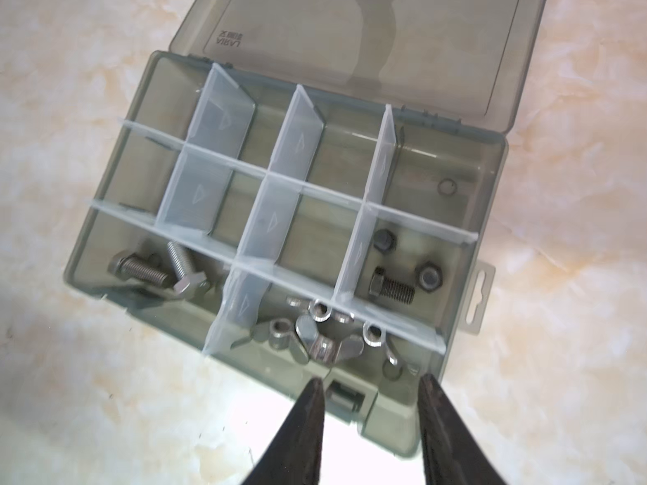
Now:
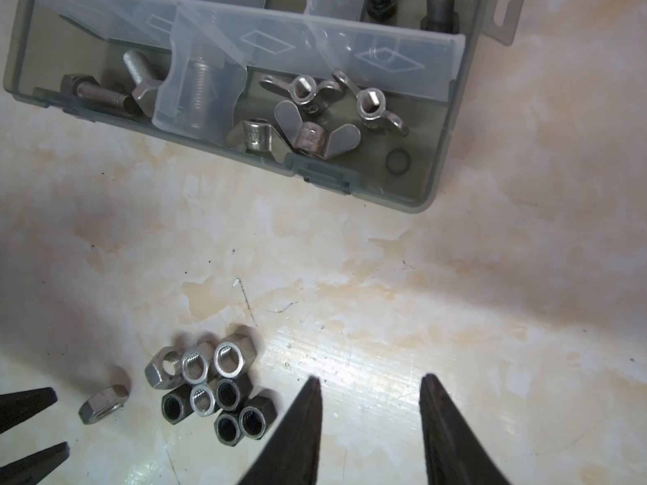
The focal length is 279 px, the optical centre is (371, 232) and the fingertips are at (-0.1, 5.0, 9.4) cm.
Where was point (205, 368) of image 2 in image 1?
out of view
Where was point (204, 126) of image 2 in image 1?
[239, 325]
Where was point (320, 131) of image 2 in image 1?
[331, 344]
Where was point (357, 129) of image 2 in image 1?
[361, 342]
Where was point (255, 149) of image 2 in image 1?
[276, 347]
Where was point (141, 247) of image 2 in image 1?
[159, 405]
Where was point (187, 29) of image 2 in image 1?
[239, 282]
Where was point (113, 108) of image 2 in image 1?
[152, 285]
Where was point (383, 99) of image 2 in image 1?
[383, 332]
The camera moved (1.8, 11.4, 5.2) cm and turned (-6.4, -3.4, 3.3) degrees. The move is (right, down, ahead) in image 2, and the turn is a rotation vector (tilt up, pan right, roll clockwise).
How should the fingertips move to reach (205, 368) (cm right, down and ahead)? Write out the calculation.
Same point in image 1: out of view, so can't triangulate
Depth ≈ 19.2 cm
Right of the camera ≈ -11.4 cm
Down from the camera ≈ 8.8 cm
From the fingertips = (right, down, depth) - fingertips = (-11.4, 8.8, 19.2) - (-0.1, 5.0, 9.4) = (-11.3, 3.8, 9.8) cm
Would closing now pinch that exact spot? no
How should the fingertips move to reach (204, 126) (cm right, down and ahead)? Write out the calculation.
Same point in image 1: (239, 325)
Lens distortion: small, but non-square pixels can throw off triangulation
Depth ≈ 17.4 cm
Right of the camera ≈ -10.4 cm
Down from the camera ≈ -6.2 cm
From the fingertips = (right, down, depth) - fingertips = (-10.4, -6.2, 17.4) - (-0.1, 5.0, 9.4) = (-10.3, -11.2, 8.0) cm
Would closing now pinch that exact spot? no
